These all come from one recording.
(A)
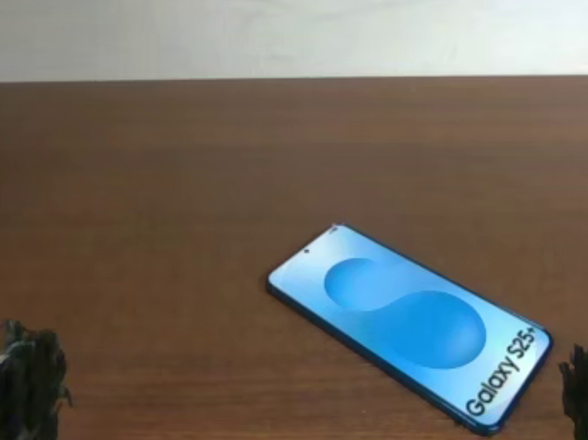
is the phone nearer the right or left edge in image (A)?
right
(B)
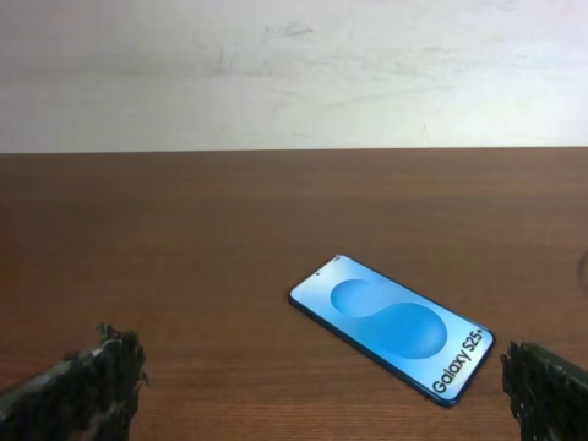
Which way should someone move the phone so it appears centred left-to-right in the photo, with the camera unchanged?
left
